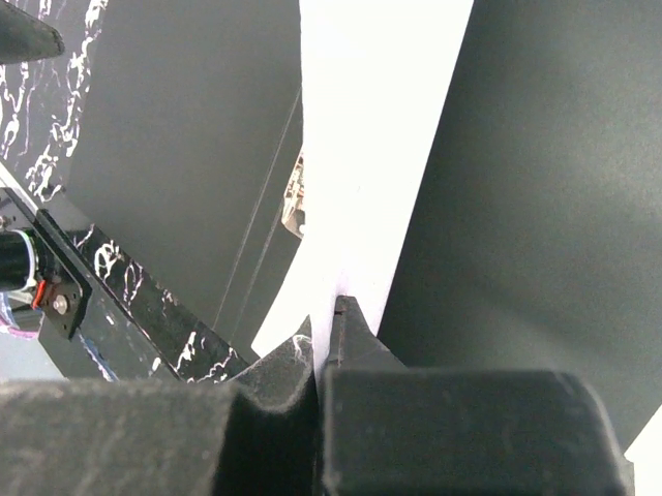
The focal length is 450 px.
[request] How far apart, point to point, are pixel (545,429) and pixel (389,360) (centimetres)?
[reply] 6.0
[request] Can you tell how far pixel (140,213) is from the camera (centimetres)?
[reply] 39.1
[request] If you measured from the camera, would pixel (389,360) or pixel (545,429) be closer?
[reply] pixel (545,429)
[request] Depth-wise, pixel (605,159) or pixel (159,310): which comes first?
[reply] pixel (605,159)
